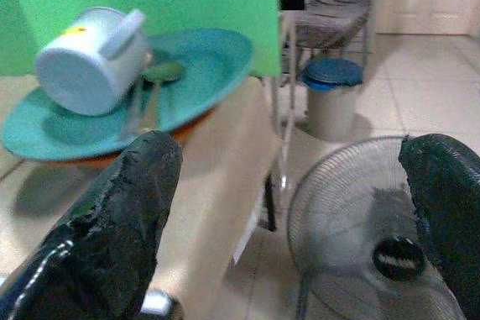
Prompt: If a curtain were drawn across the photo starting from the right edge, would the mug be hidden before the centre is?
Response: no

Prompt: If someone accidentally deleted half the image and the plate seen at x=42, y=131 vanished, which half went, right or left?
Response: left

